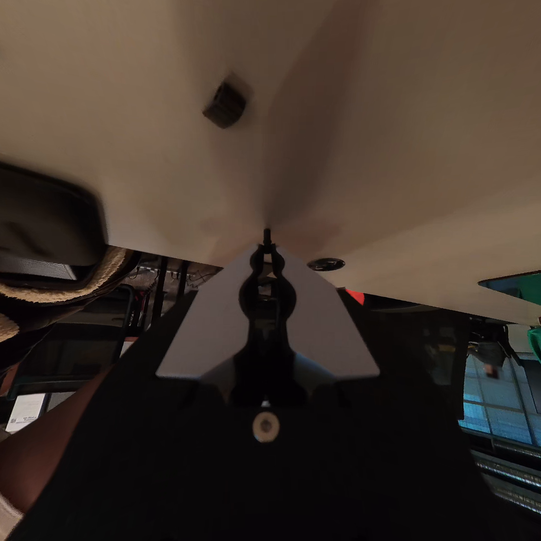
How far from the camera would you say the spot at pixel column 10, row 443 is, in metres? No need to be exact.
around 0.26 metres
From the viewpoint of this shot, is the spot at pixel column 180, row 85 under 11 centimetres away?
yes
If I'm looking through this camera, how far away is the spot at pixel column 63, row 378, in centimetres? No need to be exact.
around 119 centimetres
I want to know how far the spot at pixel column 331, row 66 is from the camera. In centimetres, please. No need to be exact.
around 7 centimetres
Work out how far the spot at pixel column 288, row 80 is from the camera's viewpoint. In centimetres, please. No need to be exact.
around 7 centimetres
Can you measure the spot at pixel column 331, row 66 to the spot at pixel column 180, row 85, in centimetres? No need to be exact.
around 5 centimetres
